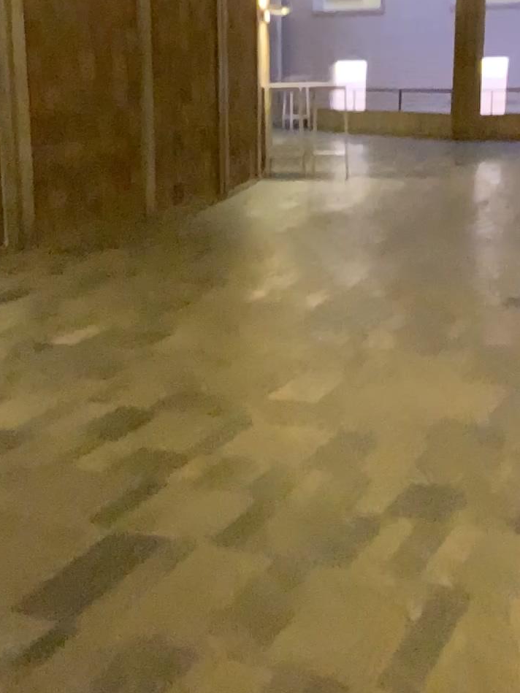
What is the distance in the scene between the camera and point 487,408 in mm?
4905

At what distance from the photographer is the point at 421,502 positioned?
3931 mm

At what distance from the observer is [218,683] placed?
2803 millimetres

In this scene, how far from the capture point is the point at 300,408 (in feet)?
16.2

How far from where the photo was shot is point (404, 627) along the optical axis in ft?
10.0

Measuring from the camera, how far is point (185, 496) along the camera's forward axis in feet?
13.1

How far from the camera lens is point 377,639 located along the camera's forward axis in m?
3.00

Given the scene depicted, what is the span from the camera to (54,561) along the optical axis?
347 cm

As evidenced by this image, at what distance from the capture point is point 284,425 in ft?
15.5
